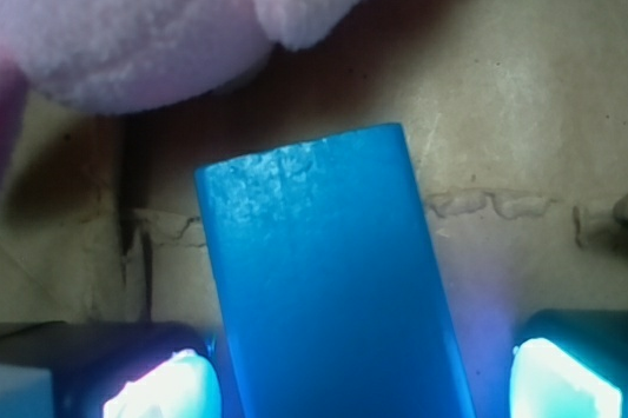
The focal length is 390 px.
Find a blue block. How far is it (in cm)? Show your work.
Position in the image: (351, 373)
Endpoints: (231, 352), (446, 302)
Apparent size = sqrt((446 - 231)**2 + (352 - 302)**2) = 221 px
True size ~ 2.8 cm
Depth = focal length * true size / apparent size = 390 * 2.8 / 221 = 4.9 cm
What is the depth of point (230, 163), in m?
0.05
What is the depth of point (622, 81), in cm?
6.4
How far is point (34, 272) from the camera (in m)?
0.07
